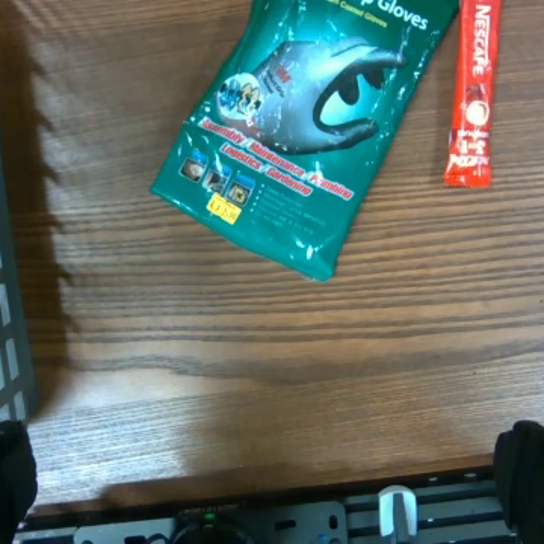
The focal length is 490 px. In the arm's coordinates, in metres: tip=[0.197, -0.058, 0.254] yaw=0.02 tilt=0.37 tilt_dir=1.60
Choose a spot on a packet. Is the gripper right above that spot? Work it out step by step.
Packet: at (272, 165)
Spot straight below the gripper: (271, 288)
Gap right in the image ≈ 0.001 m
Gap up in the image ≈ 0.086 m
Image right, in the arm's axes = (cos(yaw), sin(yaw)) = (cos(0.02), sin(0.02)) = (1.000, 0.020)
Image up, in the arm's axes = (-sin(yaw), cos(yaw)) = (-0.020, 1.000)
Move = gap right × image right + gap up × image up = 0.001 × (1.000, 0.020) + 0.086 × (-0.020, 1.000) = (-0.001, 0.086) m
Target = tip + move = (0.197, -0.058) + (-0.001, 0.086) = (0.196, 0.028) m
Distance to move = √((-0.001)² + 0.086²) = 0.086 m
Lined up (within 0.02 m)? 0.086 ≥ 0.02, so no
